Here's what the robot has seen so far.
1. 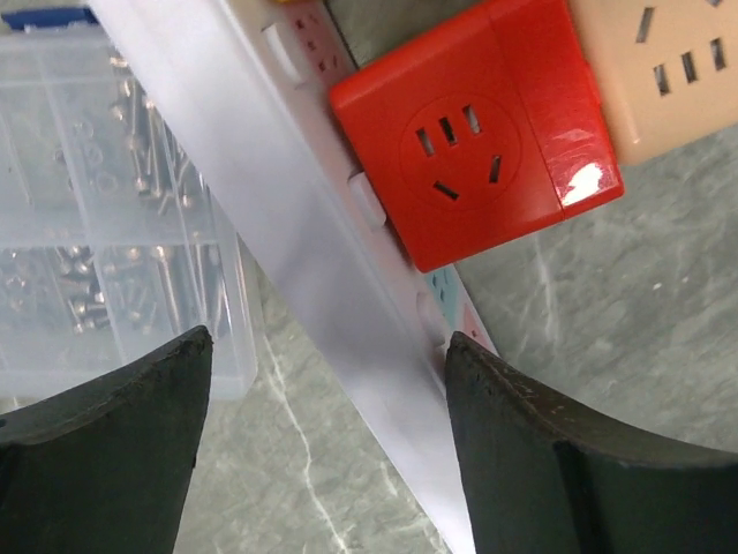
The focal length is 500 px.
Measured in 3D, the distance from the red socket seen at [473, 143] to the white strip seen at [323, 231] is 0.04m.
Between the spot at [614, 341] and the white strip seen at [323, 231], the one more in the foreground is the white strip seen at [323, 231].
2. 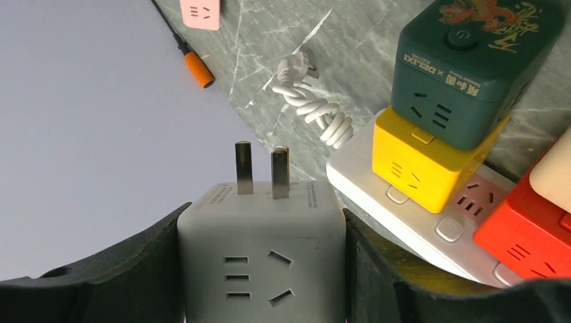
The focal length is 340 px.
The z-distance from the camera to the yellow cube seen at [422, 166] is 0.20m.
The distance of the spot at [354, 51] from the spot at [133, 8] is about 0.47m.
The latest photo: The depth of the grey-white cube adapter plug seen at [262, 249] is 0.11m.
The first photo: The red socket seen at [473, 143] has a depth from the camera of 0.13m.
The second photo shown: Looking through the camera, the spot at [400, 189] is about 0.25m away.
